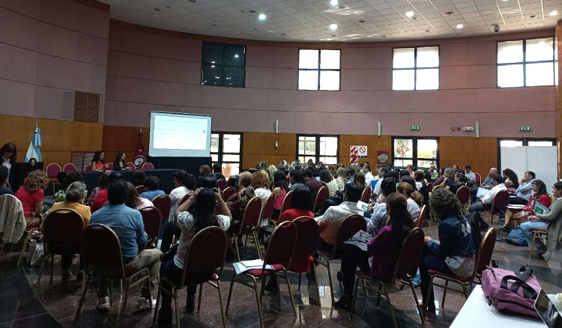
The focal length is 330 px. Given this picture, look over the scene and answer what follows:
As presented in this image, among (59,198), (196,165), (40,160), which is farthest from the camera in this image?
(196,165)

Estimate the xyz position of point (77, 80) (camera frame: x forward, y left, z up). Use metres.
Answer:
(9.67, 5.93, 2.44)

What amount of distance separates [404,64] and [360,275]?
11425 millimetres

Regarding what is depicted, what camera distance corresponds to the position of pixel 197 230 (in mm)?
2666

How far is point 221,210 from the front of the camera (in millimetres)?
3518

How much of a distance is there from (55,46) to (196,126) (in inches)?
176

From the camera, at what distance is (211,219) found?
2.69 meters

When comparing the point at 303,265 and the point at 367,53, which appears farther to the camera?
the point at 367,53

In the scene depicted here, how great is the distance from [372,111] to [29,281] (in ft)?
37.8

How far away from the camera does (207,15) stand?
34.8ft

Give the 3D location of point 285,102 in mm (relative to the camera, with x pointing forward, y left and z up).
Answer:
(13055, -162, 2434)

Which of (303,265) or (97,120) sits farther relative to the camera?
(97,120)

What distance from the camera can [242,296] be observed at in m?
3.49

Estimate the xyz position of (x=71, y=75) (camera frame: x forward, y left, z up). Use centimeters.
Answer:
(956, 604, 256)

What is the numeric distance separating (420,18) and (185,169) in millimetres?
8800

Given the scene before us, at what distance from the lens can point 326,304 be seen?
3.32 m

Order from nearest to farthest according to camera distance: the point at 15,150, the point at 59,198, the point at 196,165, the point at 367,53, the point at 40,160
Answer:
the point at 59,198
the point at 15,150
the point at 40,160
the point at 196,165
the point at 367,53

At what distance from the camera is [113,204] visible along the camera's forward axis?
111 inches

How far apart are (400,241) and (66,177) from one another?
14.0ft

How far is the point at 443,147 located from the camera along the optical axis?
12.1 m

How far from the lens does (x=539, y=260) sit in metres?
4.94

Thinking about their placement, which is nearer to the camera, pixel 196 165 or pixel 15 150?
pixel 15 150

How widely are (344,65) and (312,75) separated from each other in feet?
4.27
